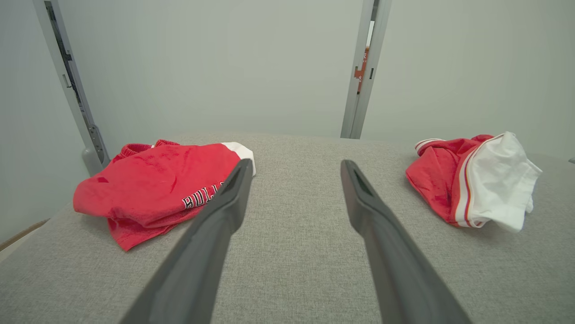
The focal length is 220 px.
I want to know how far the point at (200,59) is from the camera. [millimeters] About 713 mm
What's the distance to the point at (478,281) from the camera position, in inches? About 8.4 in
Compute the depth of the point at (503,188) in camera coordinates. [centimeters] About 26.1 cm
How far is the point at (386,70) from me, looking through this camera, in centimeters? About 71.0 cm
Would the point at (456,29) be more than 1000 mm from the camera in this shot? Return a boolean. False
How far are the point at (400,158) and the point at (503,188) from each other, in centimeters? About 17.3 cm
